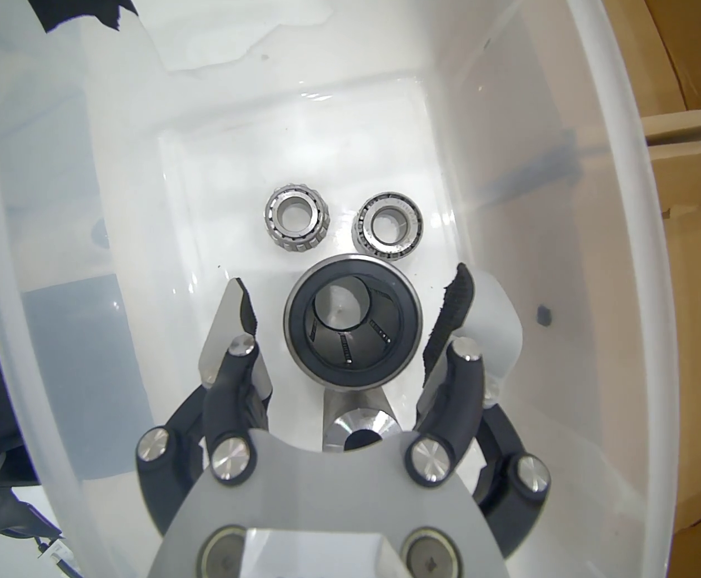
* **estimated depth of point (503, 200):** 0.124 m
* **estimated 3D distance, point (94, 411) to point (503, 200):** 0.272 m
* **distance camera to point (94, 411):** 0.161 m
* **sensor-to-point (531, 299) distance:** 0.124 m
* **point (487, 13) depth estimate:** 0.097 m
